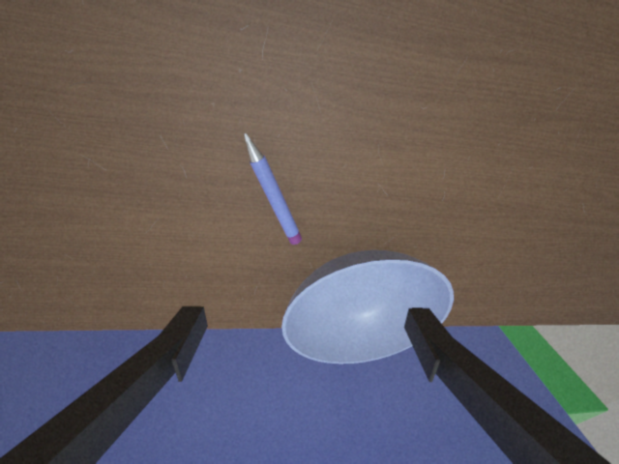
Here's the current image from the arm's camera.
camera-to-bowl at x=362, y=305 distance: 0.28m
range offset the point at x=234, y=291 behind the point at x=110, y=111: 0.11m
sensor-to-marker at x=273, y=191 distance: 0.18m
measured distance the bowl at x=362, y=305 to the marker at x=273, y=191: 0.18m
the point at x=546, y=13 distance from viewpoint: 0.14m
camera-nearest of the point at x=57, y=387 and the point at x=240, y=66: The point at x=240, y=66
